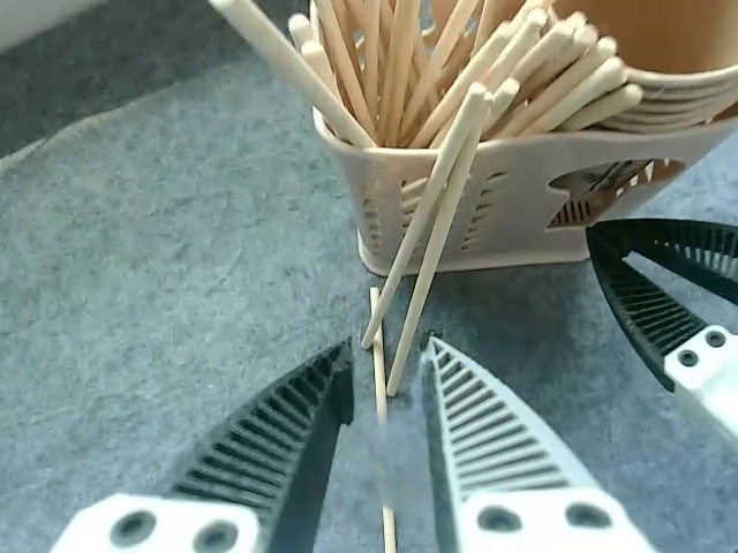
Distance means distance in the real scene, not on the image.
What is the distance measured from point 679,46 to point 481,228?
102 mm

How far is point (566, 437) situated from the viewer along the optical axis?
27.9cm

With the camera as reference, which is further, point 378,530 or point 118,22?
point 118,22

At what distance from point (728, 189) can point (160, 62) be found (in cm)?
38.0

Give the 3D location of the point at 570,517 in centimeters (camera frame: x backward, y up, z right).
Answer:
(-7.6, -3.5, 2.9)

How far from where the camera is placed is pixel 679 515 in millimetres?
264

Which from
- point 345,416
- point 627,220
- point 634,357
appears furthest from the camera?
point 634,357

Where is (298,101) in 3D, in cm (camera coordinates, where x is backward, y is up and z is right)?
(-35.3, 12.0, -4.8)

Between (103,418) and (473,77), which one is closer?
(473,77)

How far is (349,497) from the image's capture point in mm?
278

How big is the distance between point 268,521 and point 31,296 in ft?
1.05

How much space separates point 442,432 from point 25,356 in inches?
12.33

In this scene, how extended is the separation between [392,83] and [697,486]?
0.826 ft

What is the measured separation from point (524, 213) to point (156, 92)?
277 mm

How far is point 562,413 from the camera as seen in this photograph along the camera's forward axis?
282mm

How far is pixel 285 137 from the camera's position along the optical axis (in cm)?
34.6

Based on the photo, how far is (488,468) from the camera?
3.47 inches

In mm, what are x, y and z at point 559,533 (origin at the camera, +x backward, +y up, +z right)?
(-71, -35, 26)

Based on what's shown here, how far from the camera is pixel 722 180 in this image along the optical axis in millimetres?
310

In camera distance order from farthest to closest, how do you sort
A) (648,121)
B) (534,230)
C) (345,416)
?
1. (534,230)
2. (648,121)
3. (345,416)

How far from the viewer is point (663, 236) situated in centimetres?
19.1

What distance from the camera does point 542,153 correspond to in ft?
0.55

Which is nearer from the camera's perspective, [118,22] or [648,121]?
[648,121]
